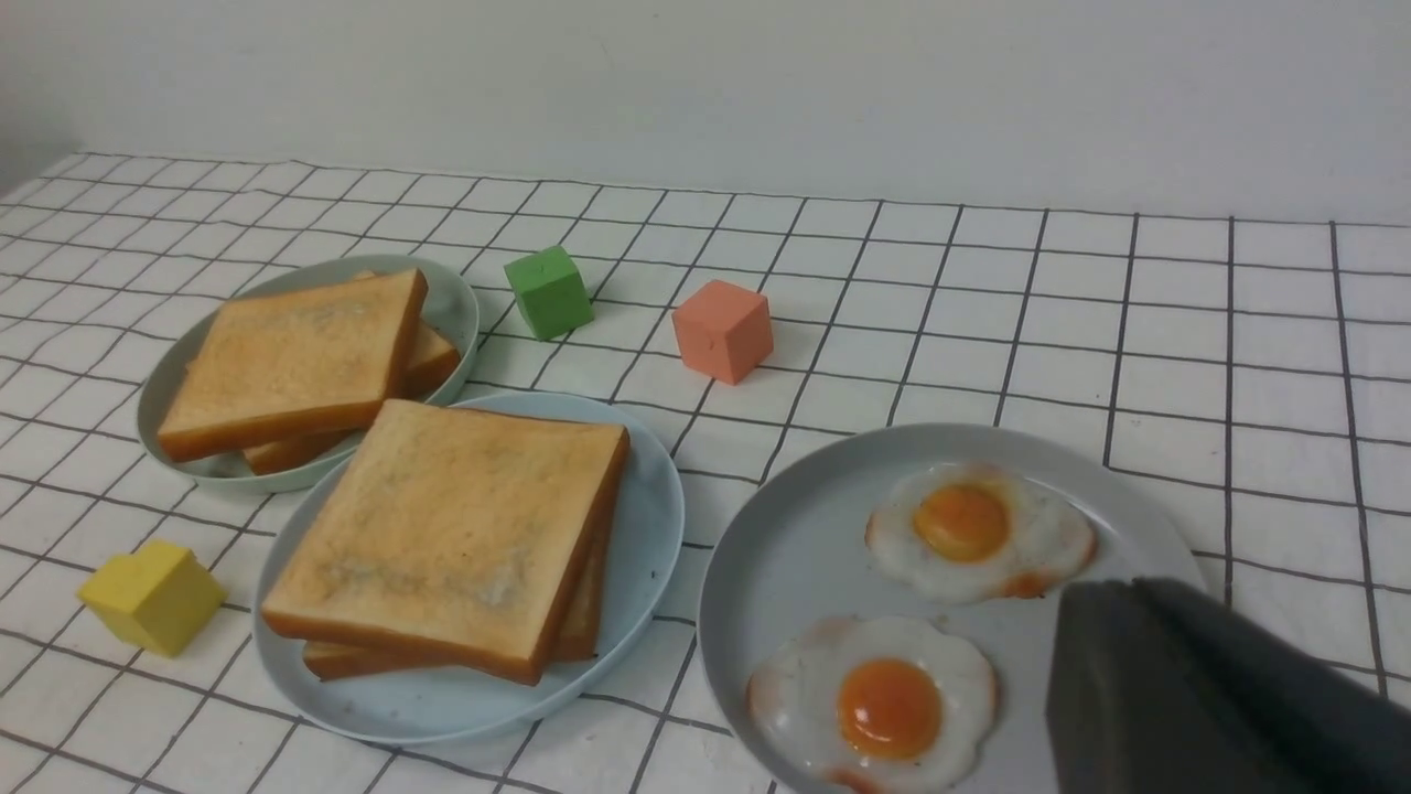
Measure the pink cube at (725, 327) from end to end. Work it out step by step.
True size: about 5.6 cm
Edge pixels: (685, 365), (762, 295)
Size in pixels = sqrt((762 - 685)^2 + (365 - 295)^2) = 104 px
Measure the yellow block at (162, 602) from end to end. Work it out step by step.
True size: about 4.9 cm
Edge pixels: (115, 556), (195, 635)
Size in pixels = sqrt((195 - 115)^2 + (635 - 556)^2) = 112 px
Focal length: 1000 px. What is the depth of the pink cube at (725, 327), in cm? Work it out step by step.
Distance = focal length * true size / size in pixels = 1000 * 5.6 / 104 = 53.8 cm
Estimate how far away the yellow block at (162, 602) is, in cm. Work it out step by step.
Distance = focal length * true size / size in pixels = 1000 * 4.9 / 112 = 43.8 cm
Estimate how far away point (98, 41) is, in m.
0.771
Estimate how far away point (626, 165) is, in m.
0.674
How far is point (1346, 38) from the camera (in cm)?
46.7
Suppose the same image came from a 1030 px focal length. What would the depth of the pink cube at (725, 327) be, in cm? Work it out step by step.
Distance = focal length * true size / size in pixels = 1030 * 5.6 / 104 = 55.5 cm
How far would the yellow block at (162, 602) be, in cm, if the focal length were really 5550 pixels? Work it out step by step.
Distance = focal length * true size / size in pixels = 5550 * 4.9 / 112 = 242.8 cm
